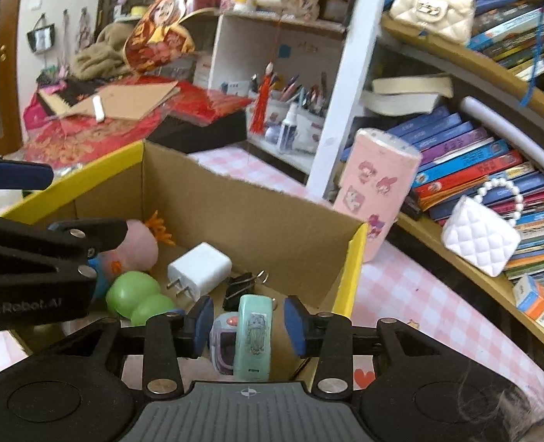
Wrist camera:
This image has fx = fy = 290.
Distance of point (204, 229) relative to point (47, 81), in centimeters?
232.5 centimeters.
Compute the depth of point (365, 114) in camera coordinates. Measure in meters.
0.460 meters.
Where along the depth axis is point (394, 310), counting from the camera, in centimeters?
32.2 centimeters.
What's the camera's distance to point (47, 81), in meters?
1.529 meters.
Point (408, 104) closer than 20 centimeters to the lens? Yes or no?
No.
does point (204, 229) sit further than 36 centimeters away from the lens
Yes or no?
No.
